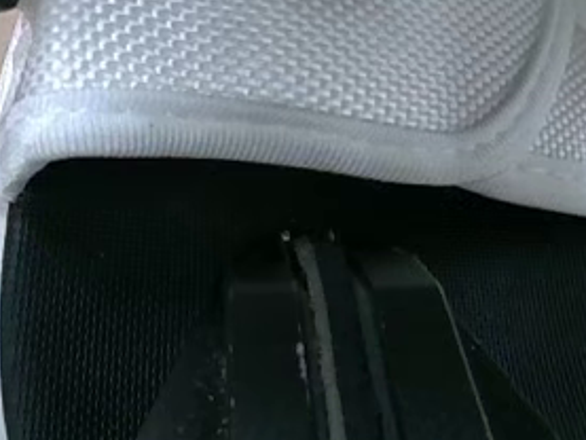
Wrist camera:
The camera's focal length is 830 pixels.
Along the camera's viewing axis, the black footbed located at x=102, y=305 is 0.090 m out.
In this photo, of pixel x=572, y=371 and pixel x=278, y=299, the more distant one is pixel x=572, y=371.
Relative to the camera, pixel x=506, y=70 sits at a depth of 0.105 m.
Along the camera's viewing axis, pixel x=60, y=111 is 0.080 m out.
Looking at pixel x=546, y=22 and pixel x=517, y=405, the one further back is pixel x=546, y=22.
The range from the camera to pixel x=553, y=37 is 0.110 m.
